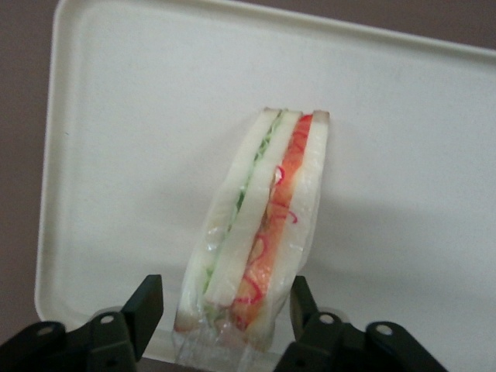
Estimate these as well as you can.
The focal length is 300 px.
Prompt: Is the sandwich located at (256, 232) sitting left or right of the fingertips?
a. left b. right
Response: b. right

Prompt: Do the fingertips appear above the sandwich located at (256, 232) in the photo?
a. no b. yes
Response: a. no

